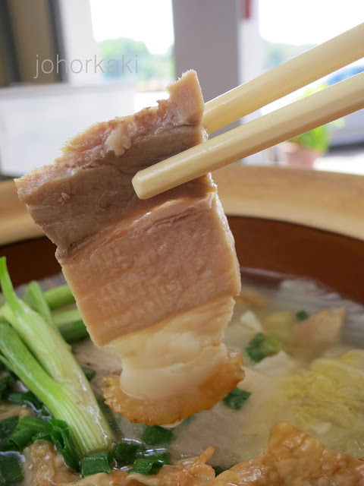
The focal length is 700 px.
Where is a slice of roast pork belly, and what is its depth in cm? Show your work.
Location: (144, 260)
Edges: (114, 120), (183, 418)
Size in pixels = √((183 - 114)² + (418 - 120)²) = 306 px
Physical size ≈ 6.1 cm
Distance = focal length · physical size / size in pixels = 700 · 6.1 / 306 = 14.0 cm
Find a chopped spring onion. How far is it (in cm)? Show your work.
Location: (63, 442)
Edges: (51, 418), (77, 470)
Size in pixels = √((77 - 51)² + (470 - 418)²) = 58 px
Physical size ≈ 1.3 cm
Distance = focal length · physical size / size in pixels = 700 · 1.3 / 58 = 15.7 cm
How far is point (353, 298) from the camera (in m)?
0.211
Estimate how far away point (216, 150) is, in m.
0.127
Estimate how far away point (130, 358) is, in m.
0.149
